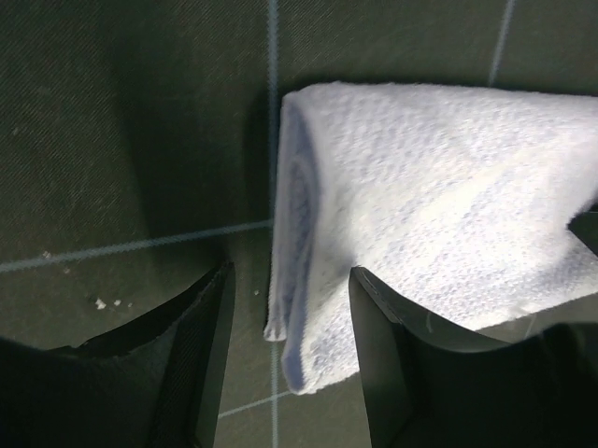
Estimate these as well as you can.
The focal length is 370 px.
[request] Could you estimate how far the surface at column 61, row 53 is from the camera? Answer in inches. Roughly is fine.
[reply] 4
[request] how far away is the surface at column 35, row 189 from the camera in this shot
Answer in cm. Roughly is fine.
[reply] 11
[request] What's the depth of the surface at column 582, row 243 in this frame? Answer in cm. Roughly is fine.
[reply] 23
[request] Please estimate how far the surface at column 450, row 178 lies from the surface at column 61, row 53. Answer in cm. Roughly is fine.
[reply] 14
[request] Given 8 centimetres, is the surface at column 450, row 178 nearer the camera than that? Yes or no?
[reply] No.
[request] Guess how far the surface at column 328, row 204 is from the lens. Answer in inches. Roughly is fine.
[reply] 5
